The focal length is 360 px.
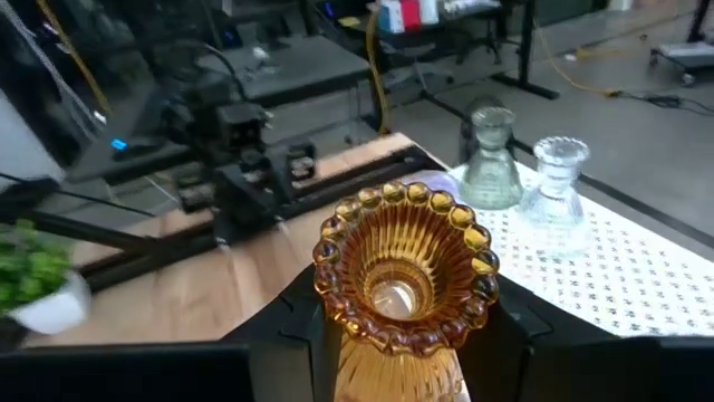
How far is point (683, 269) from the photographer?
279 mm

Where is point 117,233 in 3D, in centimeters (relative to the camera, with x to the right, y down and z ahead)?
(-39.6, 5.2, 57.7)

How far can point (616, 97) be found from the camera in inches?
105.23

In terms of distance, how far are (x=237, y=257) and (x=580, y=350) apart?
626 millimetres

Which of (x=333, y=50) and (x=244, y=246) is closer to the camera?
(x=244, y=246)

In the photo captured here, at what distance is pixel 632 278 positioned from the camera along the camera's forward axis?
11.15 inches

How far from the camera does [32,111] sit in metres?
2.438

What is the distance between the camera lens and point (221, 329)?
499 millimetres

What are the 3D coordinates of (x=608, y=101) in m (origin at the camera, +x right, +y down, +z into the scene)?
(1.803, -0.738, 2.646)

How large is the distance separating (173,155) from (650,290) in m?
0.901

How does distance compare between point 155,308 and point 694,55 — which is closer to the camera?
point 155,308

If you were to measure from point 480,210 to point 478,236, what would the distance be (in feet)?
1.021

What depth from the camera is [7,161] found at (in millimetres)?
2355

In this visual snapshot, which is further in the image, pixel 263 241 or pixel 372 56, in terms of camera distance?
pixel 372 56

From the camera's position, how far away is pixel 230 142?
1.439ft

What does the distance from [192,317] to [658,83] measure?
3451 millimetres

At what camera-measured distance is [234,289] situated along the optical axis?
0.558 m
